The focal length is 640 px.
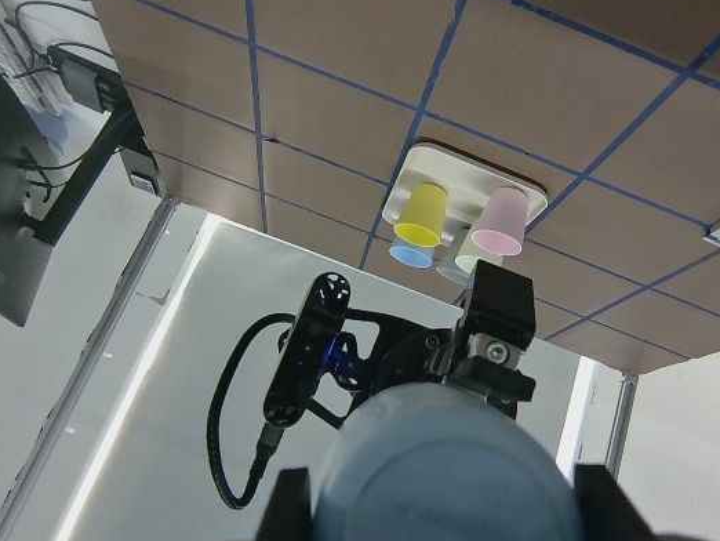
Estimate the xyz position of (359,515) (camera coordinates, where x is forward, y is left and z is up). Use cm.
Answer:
(14.4, 0.0, -5.5)

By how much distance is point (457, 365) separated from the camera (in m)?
0.241

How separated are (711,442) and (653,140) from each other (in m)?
2.374

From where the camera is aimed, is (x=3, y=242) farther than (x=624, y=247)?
Yes

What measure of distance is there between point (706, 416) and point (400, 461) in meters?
2.967

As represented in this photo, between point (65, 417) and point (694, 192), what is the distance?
1.230 meters

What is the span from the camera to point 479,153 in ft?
2.945

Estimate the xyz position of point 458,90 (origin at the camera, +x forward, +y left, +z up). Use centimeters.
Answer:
(78.5, -12.2, 22.2)

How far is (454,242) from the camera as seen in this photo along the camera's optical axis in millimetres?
1135

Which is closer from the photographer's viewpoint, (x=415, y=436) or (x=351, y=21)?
(x=415, y=436)

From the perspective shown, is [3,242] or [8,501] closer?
[3,242]

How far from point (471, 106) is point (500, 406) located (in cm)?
62.1

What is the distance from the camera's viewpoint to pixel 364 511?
144mm

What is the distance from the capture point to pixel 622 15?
0.594 meters

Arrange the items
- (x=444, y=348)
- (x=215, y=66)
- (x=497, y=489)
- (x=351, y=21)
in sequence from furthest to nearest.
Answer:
(x=215, y=66) > (x=351, y=21) > (x=444, y=348) > (x=497, y=489)

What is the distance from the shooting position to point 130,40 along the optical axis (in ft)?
3.115

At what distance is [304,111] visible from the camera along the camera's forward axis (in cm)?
96.0

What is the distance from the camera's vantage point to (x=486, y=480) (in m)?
0.145

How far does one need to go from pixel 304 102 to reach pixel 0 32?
2.058ft

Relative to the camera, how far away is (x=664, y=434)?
2.625 m

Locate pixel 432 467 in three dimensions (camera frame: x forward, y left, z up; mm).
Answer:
(146, -17, -45)

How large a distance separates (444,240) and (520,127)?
0.404m

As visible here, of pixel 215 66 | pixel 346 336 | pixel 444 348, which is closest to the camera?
pixel 444 348
